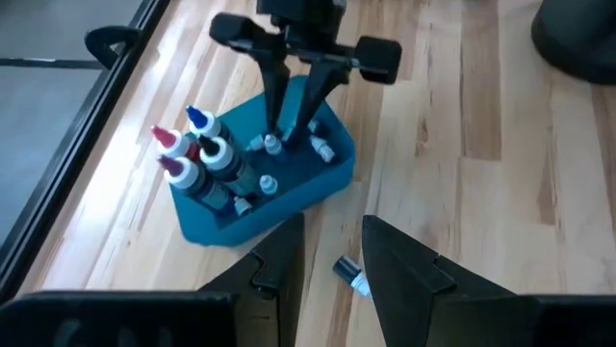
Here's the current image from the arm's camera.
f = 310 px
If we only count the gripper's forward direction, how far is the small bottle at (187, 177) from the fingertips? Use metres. Moving straight along its axis, the tool tip reaches the level of the small bottle at (187, 177) after 0.171 metres.
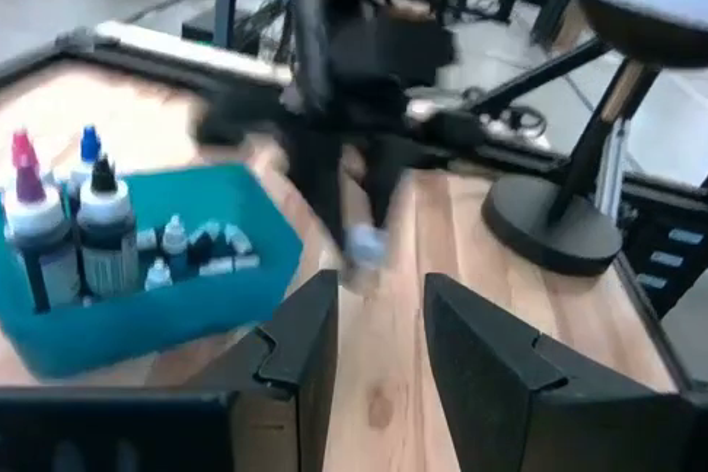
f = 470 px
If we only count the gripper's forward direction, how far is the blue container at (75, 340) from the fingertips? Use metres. Moving straight along its axis, the tool tip reaches the level of the blue container at (75, 340) after 0.131 metres.
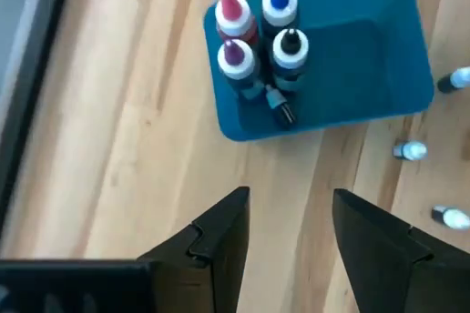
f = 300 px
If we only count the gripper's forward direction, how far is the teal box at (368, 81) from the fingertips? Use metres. Moving straight along its axis, the tool tip reaches the level of the teal box at (368, 81) after 0.223 metres.
